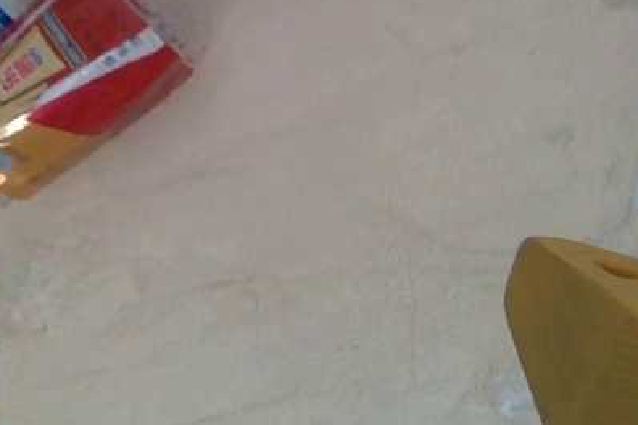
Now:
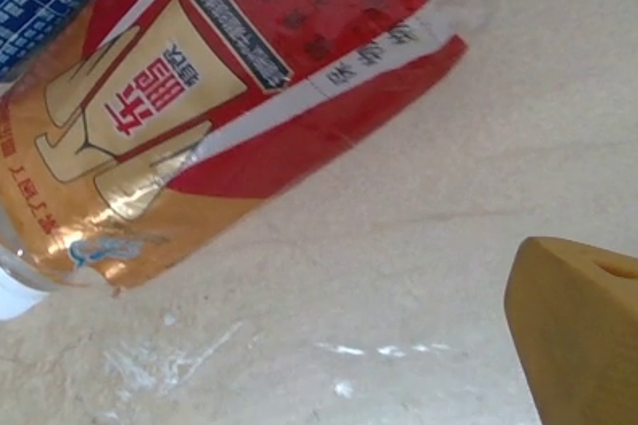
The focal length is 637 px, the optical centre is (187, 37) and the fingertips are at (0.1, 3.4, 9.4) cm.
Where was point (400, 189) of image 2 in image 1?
[177, 159]
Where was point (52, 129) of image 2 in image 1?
out of view
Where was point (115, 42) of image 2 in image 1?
[6, 47]
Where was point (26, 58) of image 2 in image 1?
out of view
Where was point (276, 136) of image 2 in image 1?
[79, 92]
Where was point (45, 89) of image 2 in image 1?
out of view
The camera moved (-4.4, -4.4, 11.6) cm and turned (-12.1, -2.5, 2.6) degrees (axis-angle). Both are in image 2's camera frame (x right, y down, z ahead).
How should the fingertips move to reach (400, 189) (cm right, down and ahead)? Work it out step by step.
In image 1: (177, 159)
Lens distortion: small
With the camera's turn undone = (177, 159) rotated by (12.1, 2.5, -2.6) degrees = (207, 23)
Disparity in x = 207 − 400 = -193 px
Pixels from centre = 207 − 187 = 20 px
Depth = (focal length × move right − pixels from centre × move ahead) / disparity = (637 × (-4.4) − 20 × 11.6) / (-193) = (-2802.8 − 232) / (-193) = -3034.8 / (-193) = 15.7 cm
Right of the camera = (x − centre x) × depth / focal length = (400 − 187) × 15.7 / 637 = 5.2 cm
Down from the camera = (y − centre y) × depth / focal length = (189 − 37) × 15.7 / 637 = 3.7 cm
Offset = (right, down, depth) − fingertips = (5.2, 3.7, 15.7) − (0.1, 3.4, 9.4) = (5.1, 0.3, 6.3) cm
Between the fingers? no
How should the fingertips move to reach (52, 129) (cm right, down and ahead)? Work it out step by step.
In image 1: out of view, so can't triangulate
Depth ≈ 12.4 cm
Right of the camera = (x − centre x) × depth / focal length = (52 − 187) × 12.4 / 637 = -2.6 cm
Down from the camera = (y − centre y) × depth / focal length = (129 − 37) × 12.4 / 637 = 1.8 cm
Offset = (right, down, depth) − fingertips = (-2.6, 1.8, 12.4) − (0.1, 3.4, 9.4) = (-2.7, -1.6, 3.0) cm
Between the fingers? no
